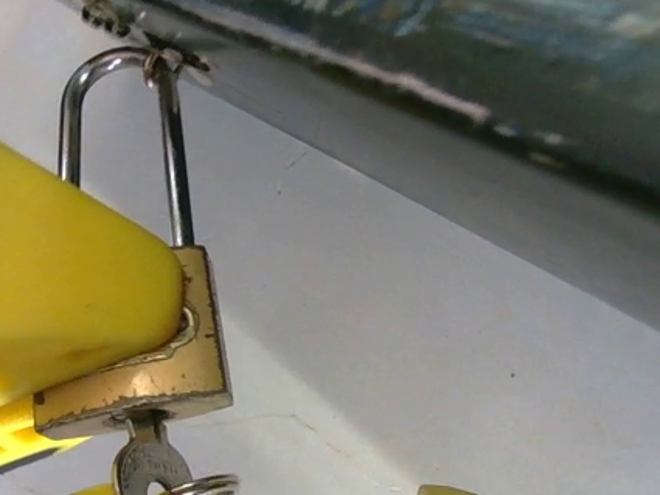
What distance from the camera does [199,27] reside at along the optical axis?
78 millimetres

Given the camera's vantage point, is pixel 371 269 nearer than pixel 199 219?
Yes

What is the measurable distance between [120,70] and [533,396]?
0.660 ft

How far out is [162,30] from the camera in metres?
0.100

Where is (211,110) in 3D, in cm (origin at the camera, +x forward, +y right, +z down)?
(20.3, -3.9, -4.5)

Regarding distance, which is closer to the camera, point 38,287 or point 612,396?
point 38,287

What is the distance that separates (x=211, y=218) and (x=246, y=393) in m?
0.058

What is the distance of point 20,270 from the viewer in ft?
0.238

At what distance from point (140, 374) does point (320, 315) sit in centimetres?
7.5

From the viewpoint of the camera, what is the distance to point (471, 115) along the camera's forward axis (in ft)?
0.168

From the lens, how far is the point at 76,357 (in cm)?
7.9

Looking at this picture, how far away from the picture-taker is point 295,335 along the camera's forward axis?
157 millimetres

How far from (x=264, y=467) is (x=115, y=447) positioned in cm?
6.1

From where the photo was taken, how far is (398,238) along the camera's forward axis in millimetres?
149

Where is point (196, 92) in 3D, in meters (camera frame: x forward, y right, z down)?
(0.211, -0.046, -0.053)

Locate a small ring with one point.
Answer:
[207,491]

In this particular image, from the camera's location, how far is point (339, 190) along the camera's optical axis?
0.164 meters

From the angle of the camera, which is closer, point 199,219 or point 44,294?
point 44,294
